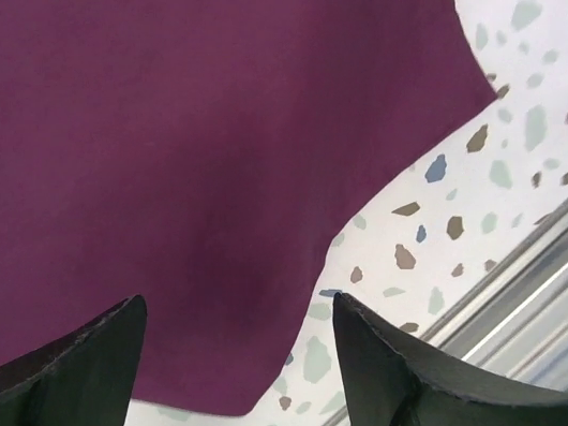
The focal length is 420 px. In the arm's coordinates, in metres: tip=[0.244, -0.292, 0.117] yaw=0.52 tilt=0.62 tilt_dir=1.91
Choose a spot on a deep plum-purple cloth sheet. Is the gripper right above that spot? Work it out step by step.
Deep plum-purple cloth sheet: at (168, 136)
Going straight down, the gripper lands at: (228, 249)
Error right in the picture ≈ -0.027 m
Error up in the picture ≈ 0.056 m
Picture right, in the arm's axes = (cos(yaw), sin(yaw)) = (cos(0.52), sin(0.52)) = (0.868, 0.497)
Picture up, in the arm's axes = (-sin(yaw), cos(yaw)) = (-0.497, 0.868)
Move = error right · picture right + error up · picture up = -0.027 · (0.868, 0.497) + 0.056 · (-0.497, 0.868) = (-0.051, 0.035) m
Target = tip + move = (0.244, -0.292) + (-0.051, 0.035) = (0.193, -0.257) m
Distance to move = √((-0.051)² + 0.035²) = 0.062 m
Lined up (within 0.02 m)? 0.062 ≥ 0.02, so no
